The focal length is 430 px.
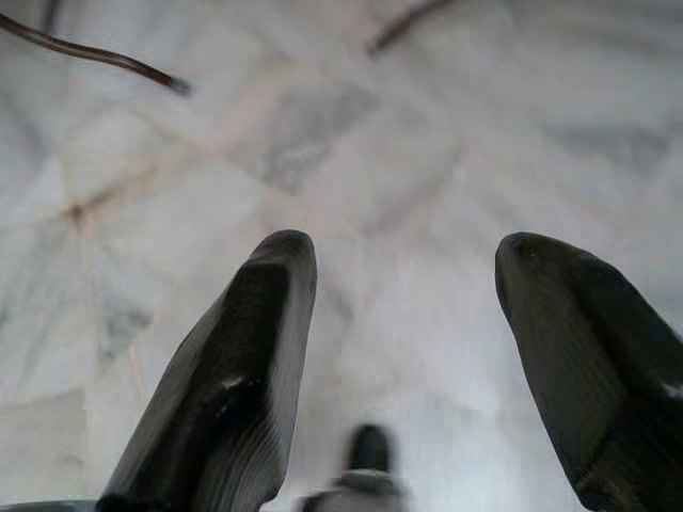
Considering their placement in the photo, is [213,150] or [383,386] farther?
[213,150]

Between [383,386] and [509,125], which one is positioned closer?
[383,386]

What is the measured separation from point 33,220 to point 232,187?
38.2cm

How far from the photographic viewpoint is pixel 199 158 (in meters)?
0.799

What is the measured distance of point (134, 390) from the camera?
670mm

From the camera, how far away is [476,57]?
0.828 meters

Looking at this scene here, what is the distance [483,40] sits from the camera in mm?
837

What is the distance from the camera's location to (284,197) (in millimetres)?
762

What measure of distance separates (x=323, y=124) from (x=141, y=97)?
0.372 metres

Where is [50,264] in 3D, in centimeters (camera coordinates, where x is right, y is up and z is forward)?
(-52.3, -2.4, 77.0)

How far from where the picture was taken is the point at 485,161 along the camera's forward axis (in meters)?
0.775

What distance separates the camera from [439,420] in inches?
23.85

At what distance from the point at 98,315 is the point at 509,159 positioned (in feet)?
2.539

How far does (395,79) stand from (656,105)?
0.501 m

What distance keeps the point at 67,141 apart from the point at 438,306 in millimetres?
766

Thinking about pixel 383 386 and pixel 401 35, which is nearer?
pixel 383 386

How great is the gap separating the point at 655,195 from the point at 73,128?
3.647 feet

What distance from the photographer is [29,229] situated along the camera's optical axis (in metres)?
0.793

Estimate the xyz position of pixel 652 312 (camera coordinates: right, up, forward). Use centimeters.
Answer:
(4.5, -0.9, 6.2)

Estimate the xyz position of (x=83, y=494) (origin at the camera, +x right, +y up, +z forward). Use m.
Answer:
(-0.382, -0.364, 0.635)

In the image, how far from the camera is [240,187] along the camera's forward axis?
777mm
